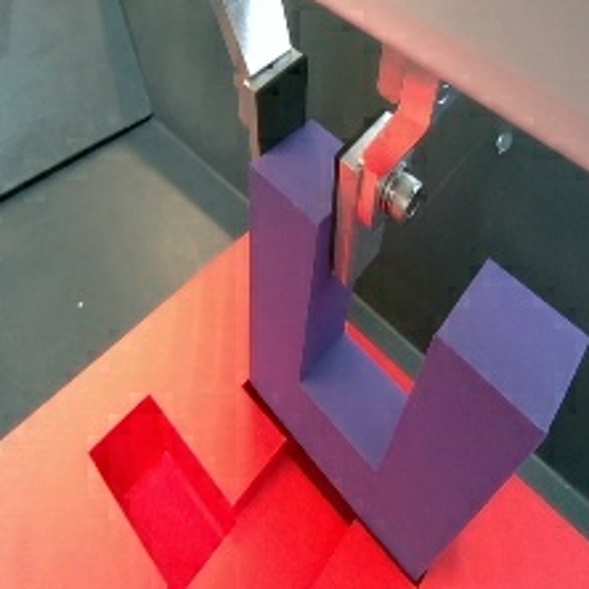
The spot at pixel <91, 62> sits 401 mm from the camera.
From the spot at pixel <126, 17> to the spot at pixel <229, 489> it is 391 mm.
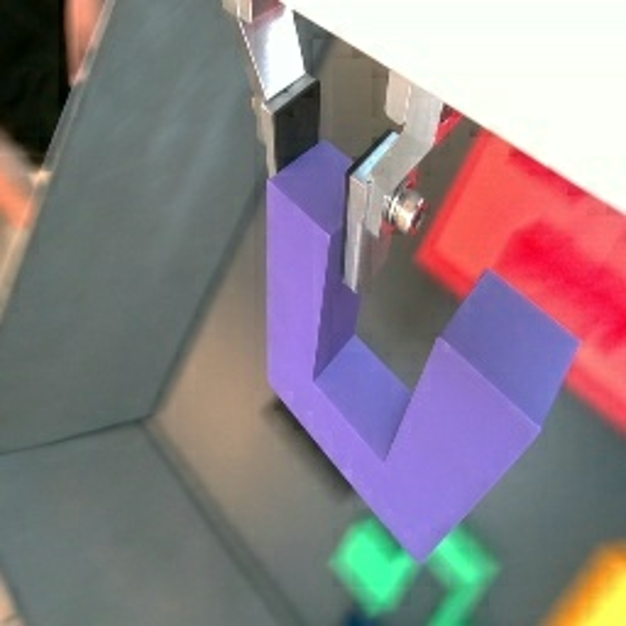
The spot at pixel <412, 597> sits 406 mm from the camera.
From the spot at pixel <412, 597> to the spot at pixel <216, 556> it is 232 mm.
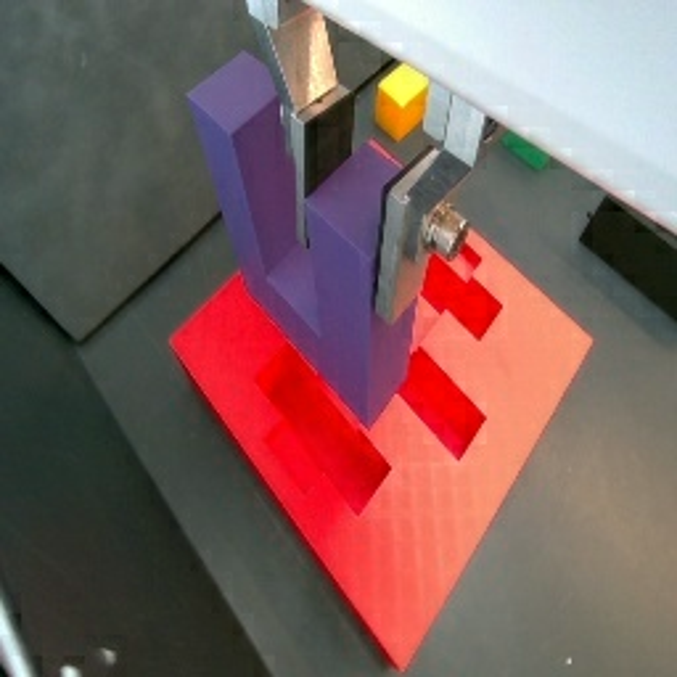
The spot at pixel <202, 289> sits 391 mm from the camera.
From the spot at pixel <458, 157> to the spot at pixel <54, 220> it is 357 mm.
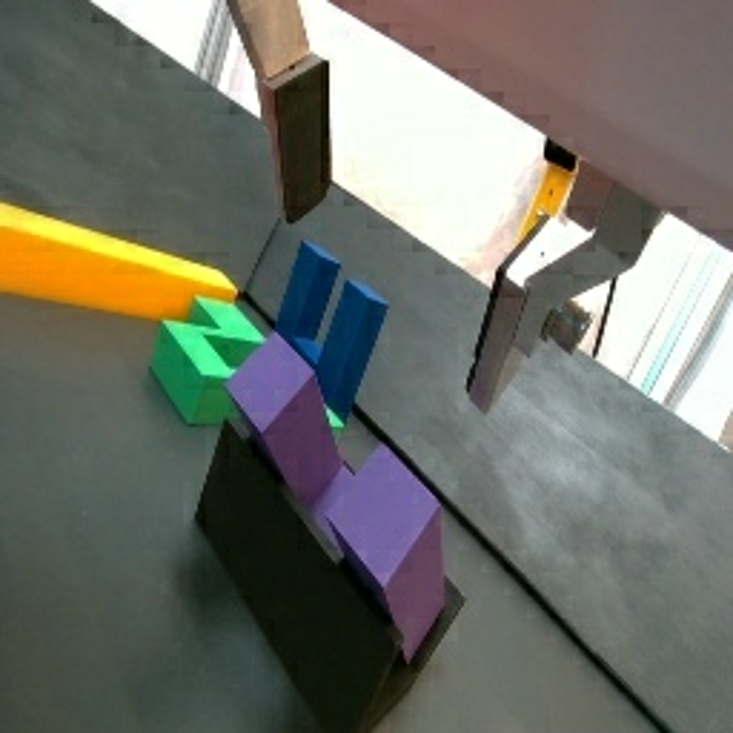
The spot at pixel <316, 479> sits 230 mm from the camera.
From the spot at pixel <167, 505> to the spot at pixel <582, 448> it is 355 mm.
